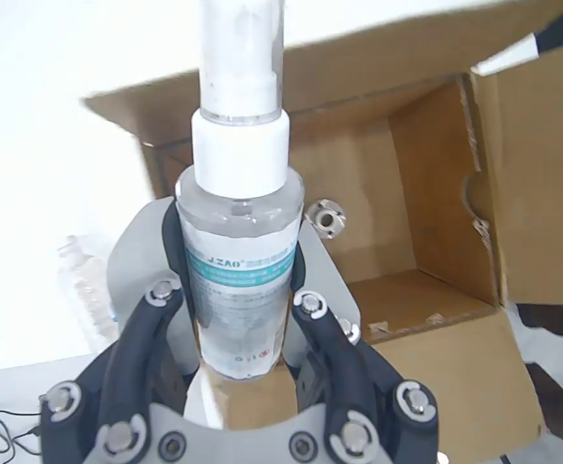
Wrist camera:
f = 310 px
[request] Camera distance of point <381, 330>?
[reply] 33cm.
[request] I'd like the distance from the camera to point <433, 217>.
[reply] 40cm.
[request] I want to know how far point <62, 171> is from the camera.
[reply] 41cm.
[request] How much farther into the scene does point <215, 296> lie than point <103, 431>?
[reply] 5cm.
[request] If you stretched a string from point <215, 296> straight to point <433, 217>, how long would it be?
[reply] 36cm.
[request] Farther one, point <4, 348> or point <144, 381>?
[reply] Point <4, 348>.
